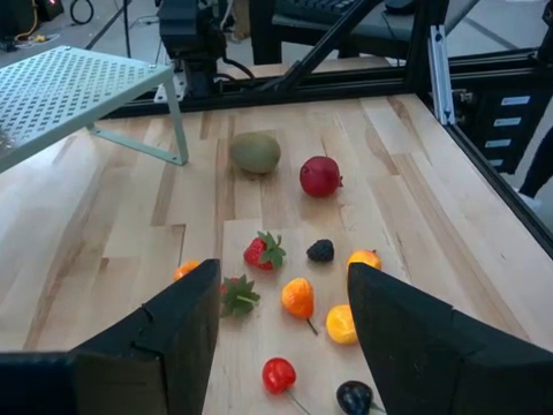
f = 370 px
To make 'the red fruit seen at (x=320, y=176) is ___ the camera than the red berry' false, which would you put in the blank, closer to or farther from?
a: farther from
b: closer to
b
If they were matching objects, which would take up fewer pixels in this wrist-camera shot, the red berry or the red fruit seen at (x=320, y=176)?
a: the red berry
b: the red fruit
b
